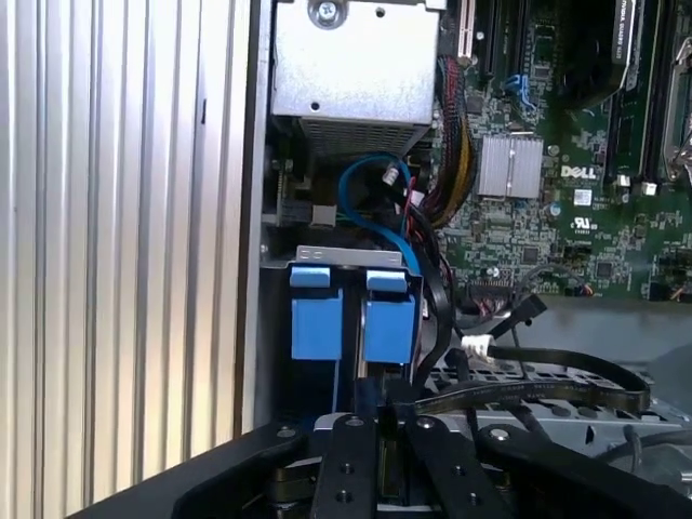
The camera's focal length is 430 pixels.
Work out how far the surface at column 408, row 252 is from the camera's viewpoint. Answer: 22.2 cm
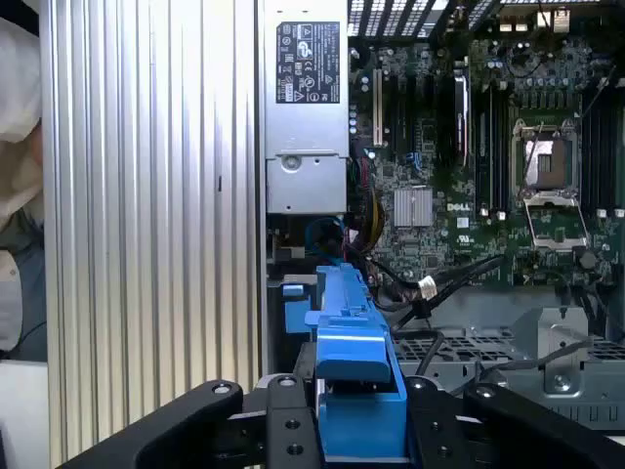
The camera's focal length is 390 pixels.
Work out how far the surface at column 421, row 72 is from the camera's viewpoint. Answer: 43.5 cm
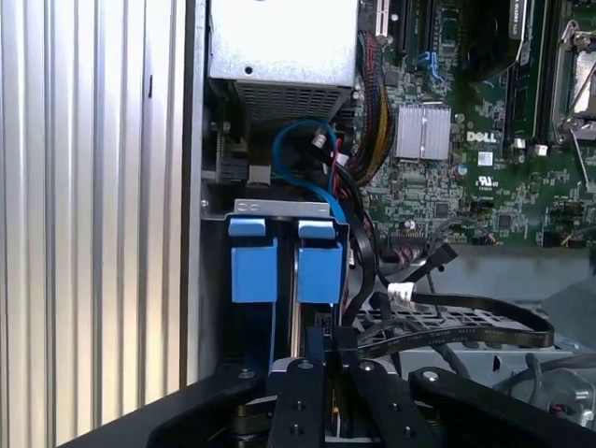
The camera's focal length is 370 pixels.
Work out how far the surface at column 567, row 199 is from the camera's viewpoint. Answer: 32.0 cm
